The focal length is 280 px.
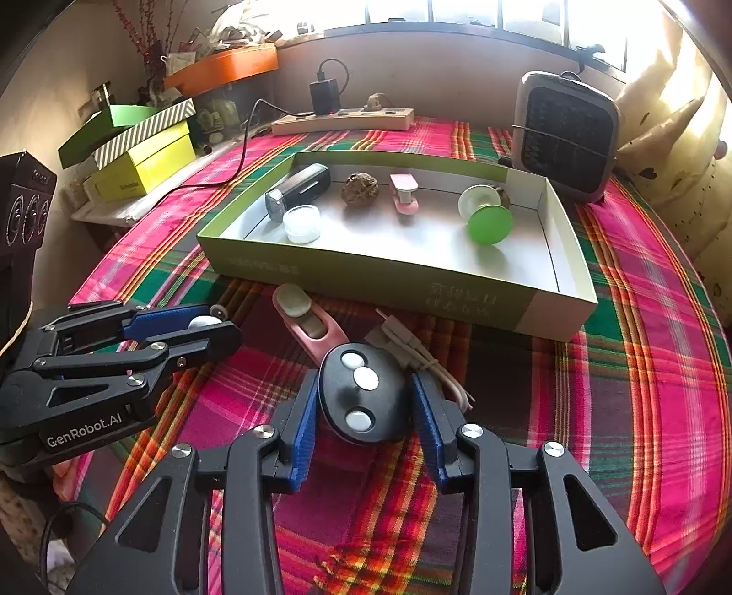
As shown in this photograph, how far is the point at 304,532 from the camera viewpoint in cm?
8.7

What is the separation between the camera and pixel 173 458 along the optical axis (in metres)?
0.059

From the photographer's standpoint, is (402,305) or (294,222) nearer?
(402,305)

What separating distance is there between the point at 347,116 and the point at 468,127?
0.213m

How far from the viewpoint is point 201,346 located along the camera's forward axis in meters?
0.115

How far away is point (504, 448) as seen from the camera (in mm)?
67

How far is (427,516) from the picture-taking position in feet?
0.292

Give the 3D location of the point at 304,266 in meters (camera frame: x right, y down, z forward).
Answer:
(-0.032, -0.022, 0.149)

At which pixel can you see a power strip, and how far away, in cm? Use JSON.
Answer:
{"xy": [343, 119], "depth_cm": 39.2}

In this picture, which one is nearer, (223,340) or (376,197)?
(223,340)

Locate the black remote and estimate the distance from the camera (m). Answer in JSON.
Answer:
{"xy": [363, 394], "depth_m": 0.108}

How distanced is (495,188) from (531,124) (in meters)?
0.110

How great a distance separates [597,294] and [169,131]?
65.0cm

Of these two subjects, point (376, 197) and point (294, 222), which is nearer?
point (294, 222)

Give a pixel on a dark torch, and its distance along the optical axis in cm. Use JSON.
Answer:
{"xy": [298, 190], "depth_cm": 21.2}

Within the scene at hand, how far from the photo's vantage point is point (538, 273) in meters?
0.163

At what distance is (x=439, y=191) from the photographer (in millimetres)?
233

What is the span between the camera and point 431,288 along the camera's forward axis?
133mm

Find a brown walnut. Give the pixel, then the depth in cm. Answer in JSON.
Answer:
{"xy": [360, 187], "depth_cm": 20.6}

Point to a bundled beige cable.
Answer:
[421, 357]

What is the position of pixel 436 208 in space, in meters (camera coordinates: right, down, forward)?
(0.060, -0.081, 0.216)

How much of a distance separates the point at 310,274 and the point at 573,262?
0.156 meters

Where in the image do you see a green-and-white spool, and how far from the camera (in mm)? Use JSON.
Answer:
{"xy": [486, 215], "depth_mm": 164}
